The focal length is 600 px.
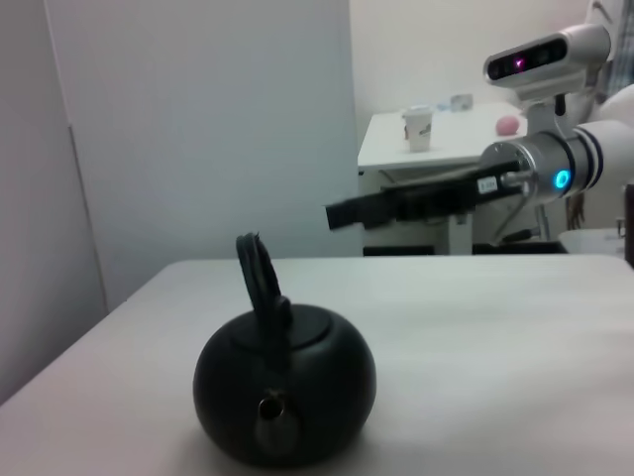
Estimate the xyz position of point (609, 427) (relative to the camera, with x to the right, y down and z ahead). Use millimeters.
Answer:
(212, 133, 432)

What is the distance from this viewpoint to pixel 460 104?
2.545 metres

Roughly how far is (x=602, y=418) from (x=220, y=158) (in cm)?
56.6

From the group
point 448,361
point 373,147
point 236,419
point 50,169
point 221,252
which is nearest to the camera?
point 236,419

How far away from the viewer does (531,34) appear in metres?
2.499

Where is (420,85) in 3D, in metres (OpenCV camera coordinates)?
(0.484, -0.677, 2.654)

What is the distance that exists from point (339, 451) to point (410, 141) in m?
1.471

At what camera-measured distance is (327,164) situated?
83.1cm

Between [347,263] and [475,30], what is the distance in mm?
2059

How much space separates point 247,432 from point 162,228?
0.526 meters

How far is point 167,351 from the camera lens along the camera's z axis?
1.987 ft

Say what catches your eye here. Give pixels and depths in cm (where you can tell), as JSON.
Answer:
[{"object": "paper cup", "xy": [418, 128], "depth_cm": 177.3}, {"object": "teapot", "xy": [285, 390], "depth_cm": 39.1}, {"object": "white side table", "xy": [436, 139]}, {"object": "handle", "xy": [260, 281], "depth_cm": 42.0}]

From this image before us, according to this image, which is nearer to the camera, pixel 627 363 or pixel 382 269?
pixel 627 363

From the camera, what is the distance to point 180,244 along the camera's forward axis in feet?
2.870

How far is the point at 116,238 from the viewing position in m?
0.867

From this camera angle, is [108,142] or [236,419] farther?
[108,142]

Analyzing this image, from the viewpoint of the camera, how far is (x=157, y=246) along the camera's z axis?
875 millimetres

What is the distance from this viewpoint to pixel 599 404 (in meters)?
0.458
